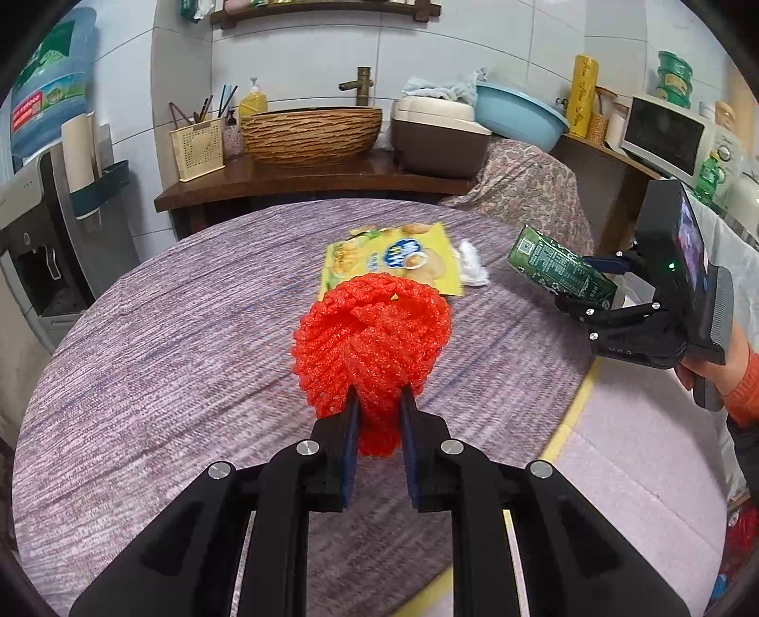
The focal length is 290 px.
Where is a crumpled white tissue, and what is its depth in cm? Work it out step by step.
Position in the image: (472, 266)
Edge pixels: (470, 242), (476, 287)
Span in the image = sqrt((476 - 470)^2 + (287 - 242)^2) = 45 px
Physical span: about 4.4 cm
Distance = focal length * physical span / span in the image = 290 * 4.4 / 45 = 28.4 cm
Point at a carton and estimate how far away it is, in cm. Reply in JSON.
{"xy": [560, 267], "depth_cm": 23.0}
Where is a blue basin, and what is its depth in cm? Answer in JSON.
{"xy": [520, 114], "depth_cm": 57.2}
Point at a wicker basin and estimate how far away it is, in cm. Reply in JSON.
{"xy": [311, 132], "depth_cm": 53.2}
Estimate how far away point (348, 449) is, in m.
0.077
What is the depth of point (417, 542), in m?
0.122
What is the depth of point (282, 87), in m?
0.730
